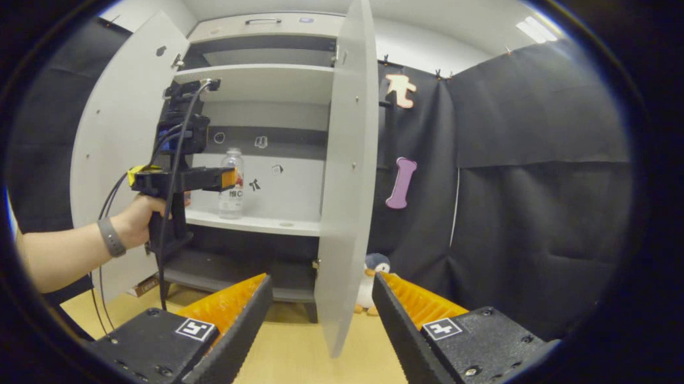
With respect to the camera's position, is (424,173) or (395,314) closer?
(395,314)

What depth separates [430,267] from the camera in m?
1.078

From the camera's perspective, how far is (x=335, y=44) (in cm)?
46.9

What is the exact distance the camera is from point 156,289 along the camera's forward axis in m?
0.421

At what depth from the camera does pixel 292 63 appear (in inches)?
22.90

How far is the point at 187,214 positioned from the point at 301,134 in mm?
481

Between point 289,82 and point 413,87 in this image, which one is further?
point 413,87

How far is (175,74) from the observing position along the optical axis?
0.344 m

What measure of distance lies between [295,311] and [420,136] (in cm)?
106.4

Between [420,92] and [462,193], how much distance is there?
0.671m

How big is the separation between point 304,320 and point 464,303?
2.859ft

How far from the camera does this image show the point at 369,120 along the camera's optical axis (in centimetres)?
22.3

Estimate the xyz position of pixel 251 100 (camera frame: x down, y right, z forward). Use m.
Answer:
(-0.373, -0.310, 0.627)

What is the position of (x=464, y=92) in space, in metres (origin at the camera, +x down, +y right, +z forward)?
(-0.624, 0.704, 0.901)

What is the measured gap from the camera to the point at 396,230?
3.560ft

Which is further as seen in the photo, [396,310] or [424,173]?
[424,173]

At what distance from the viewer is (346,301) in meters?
0.241

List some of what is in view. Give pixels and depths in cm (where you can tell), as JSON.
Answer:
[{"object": "small penguin toy", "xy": [368, 282]}, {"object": "bottle", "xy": [232, 205], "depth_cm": 48.6}, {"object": "table", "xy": [304, 373]}]
